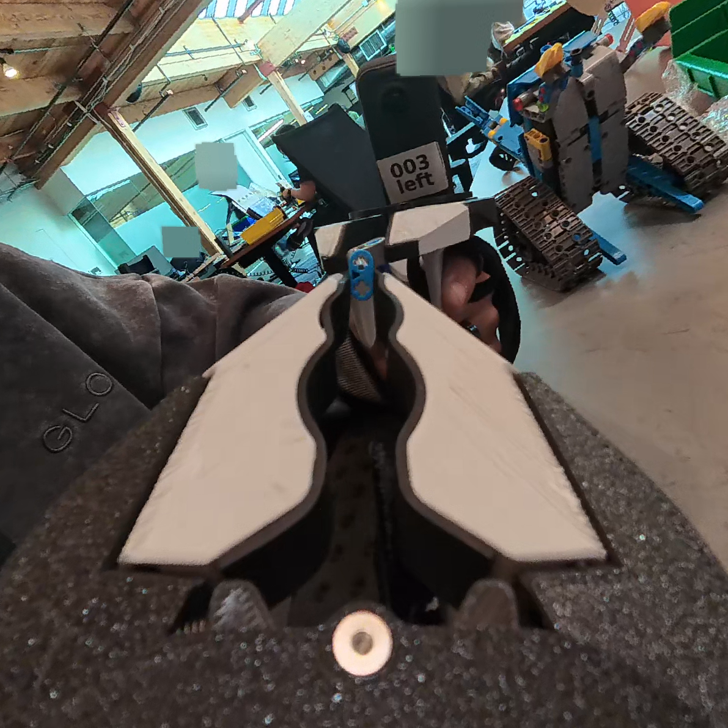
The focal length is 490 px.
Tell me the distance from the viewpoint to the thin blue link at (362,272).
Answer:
14.8 centimeters.
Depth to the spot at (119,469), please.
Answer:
7.7 centimeters.
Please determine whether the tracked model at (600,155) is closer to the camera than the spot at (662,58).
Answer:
Yes.
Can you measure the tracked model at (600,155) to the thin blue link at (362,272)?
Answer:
31.1 centimeters.
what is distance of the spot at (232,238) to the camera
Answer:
429.6 centimeters.
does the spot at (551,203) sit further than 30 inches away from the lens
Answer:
No.
